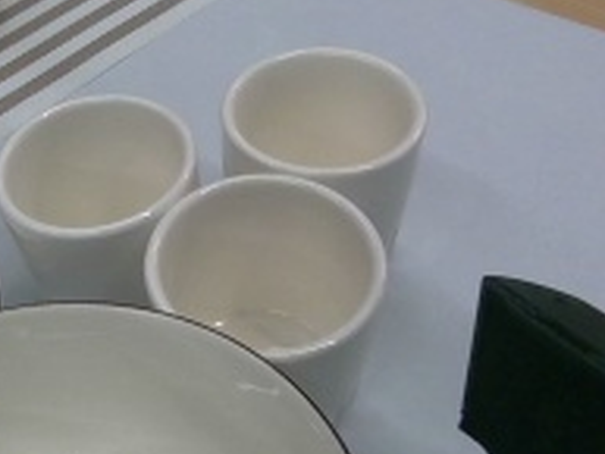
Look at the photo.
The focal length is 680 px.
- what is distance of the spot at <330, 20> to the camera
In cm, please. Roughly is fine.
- 38 centimeters.
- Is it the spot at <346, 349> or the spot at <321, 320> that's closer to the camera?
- The spot at <346, 349>.
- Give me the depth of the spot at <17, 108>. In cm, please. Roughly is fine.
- 32 centimeters.
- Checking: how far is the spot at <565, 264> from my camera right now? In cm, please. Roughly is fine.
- 28 centimeters.
